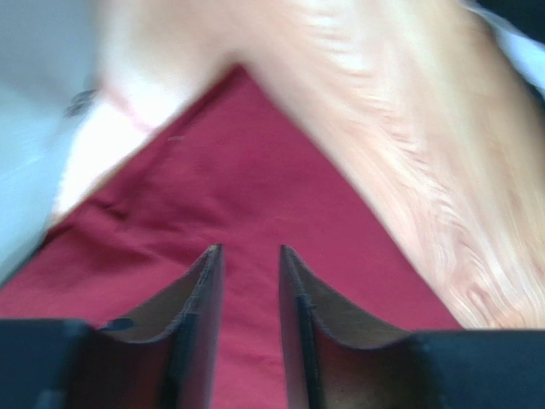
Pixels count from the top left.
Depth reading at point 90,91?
0.183 m

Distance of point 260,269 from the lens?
0.301 m

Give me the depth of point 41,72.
0.143 m

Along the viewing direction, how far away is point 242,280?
0.299 m

